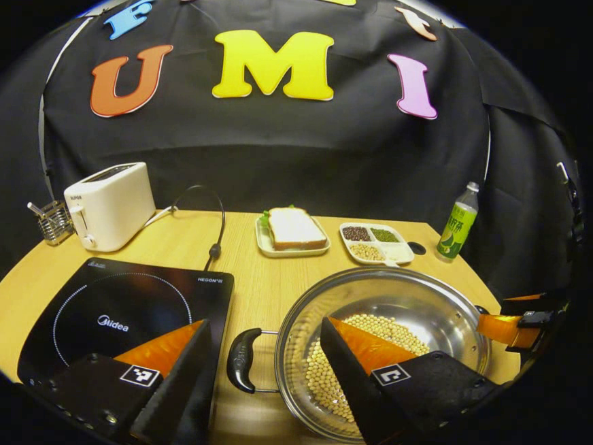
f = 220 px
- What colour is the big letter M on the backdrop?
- Bright yellow
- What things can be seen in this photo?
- There is a toaster, a cooktop, a metal pan, a sandwich on a plate, a divided dish of small foods, a bottle and some colourful letters on a dark backdrop.
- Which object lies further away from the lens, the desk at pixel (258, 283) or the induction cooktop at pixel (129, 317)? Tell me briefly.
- Probably the desk.
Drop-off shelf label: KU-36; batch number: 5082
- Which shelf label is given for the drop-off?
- KU-36
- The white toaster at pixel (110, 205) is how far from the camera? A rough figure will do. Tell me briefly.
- Somewhere near 11 inches.
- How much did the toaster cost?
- The photo doesn't show the toaster's price, so I can't tell.
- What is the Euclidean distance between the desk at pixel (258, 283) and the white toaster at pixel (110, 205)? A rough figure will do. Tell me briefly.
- Roughly 13 inches.
